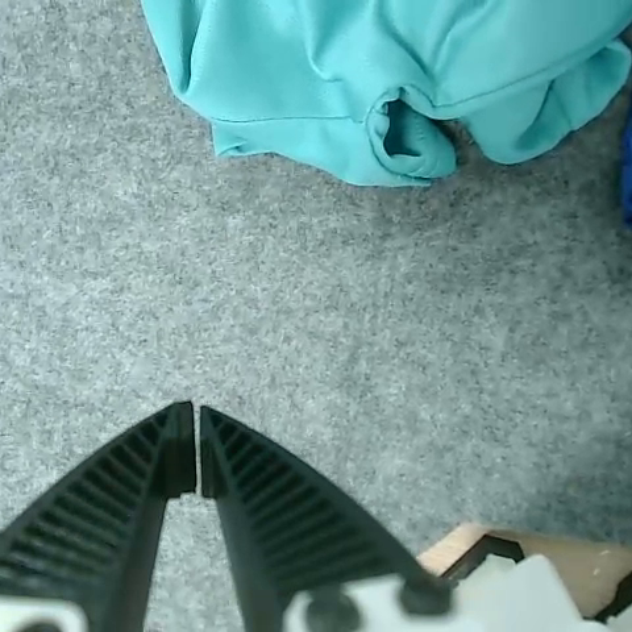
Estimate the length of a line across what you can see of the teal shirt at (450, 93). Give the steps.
Physical span ≈ 14.8 cm
Edge pixels: (174, 93), (618, 93)
Apparent span = 618 - 174 = 444 px
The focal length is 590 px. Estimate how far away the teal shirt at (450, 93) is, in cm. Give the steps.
Distance = focal length × physical span / apparent span = 590 × 14.8 / 444 = 19.7 cm
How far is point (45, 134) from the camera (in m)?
0.262
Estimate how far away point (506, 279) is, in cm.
22.4
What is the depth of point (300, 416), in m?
0.250
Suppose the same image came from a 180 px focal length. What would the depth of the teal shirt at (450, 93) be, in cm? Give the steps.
Distance = focal length × physical span / apparent span = 180 × 14.8 / 444 = 6.0 cm
